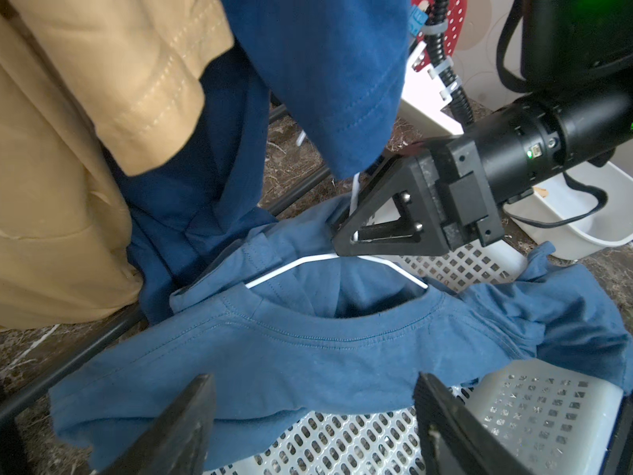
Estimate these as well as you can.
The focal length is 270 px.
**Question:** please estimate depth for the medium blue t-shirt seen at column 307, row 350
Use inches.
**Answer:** 8.6 inches

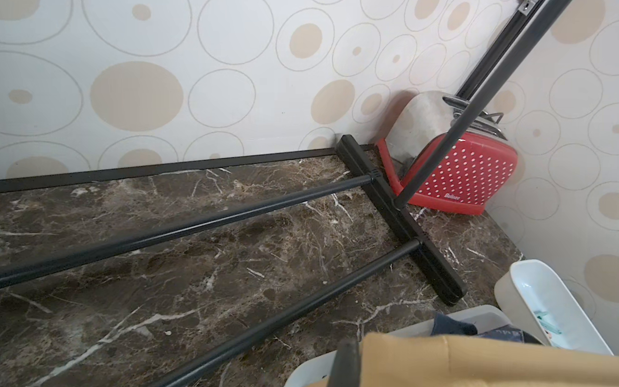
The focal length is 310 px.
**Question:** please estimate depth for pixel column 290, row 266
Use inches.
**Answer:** 19.2 inches

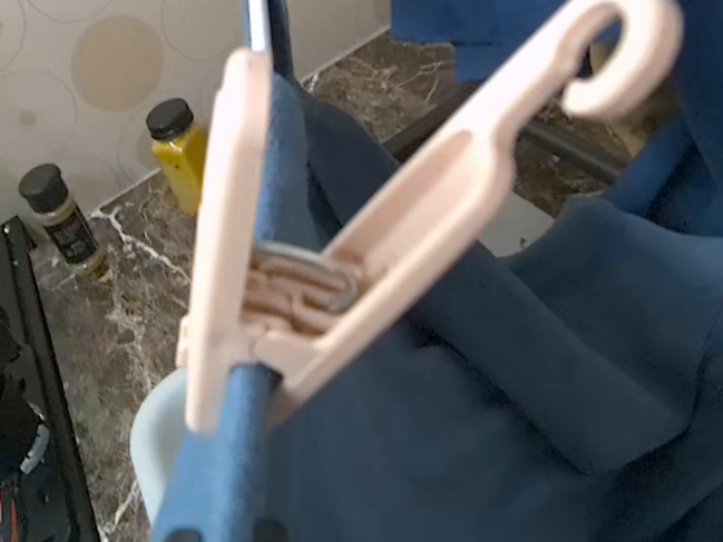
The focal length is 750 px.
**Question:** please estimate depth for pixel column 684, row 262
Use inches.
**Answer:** 14.4 inches

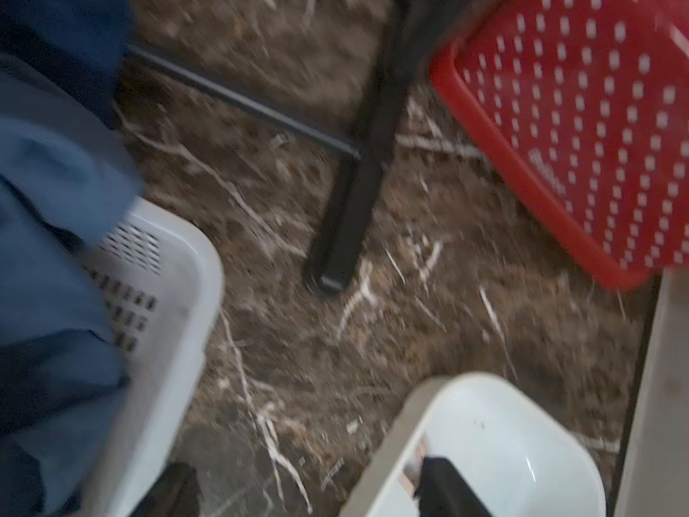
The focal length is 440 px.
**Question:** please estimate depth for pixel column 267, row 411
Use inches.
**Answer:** 14.0 inches

